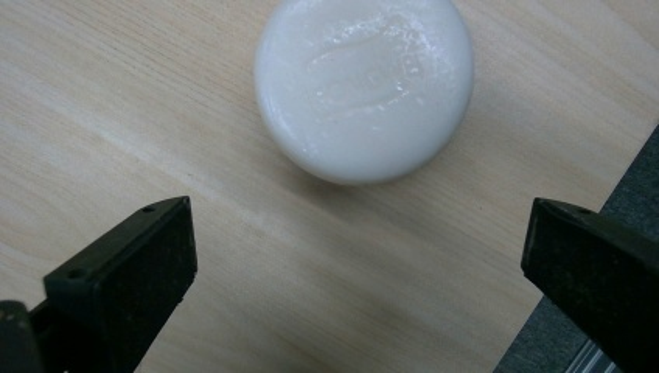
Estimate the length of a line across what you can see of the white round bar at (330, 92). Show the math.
Actual size ≈ 6.2 cm
Opposite edges: (255, 92), (470, 92)
Size in the image = 470 - 255 = 215 px
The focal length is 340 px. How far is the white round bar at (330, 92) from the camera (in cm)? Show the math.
Depth = focal length * actual size / size in the image = 340 * 6.2 / 215 = 9.8 cm
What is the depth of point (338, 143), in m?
0.098
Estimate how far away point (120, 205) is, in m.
0.146
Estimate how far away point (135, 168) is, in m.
0.144
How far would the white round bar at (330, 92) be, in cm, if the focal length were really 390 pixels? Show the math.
Depth = focal length * actual size / size in the image = 390 * 6.2 / 215 = 11.2 cm
